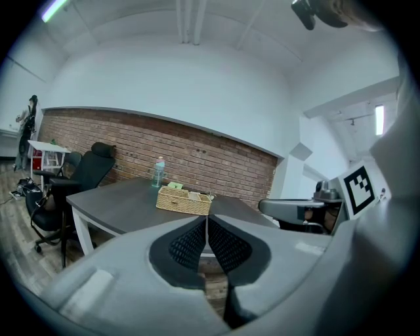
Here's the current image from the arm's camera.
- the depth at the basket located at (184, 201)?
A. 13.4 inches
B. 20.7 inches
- B
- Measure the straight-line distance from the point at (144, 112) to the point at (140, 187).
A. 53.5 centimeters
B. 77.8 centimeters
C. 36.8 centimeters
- B
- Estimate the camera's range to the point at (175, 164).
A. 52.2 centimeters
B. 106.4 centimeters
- B
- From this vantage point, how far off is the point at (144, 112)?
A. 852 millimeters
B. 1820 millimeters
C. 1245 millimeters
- A
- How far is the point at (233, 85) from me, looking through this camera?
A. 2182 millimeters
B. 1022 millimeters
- B
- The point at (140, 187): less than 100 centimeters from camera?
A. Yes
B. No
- A
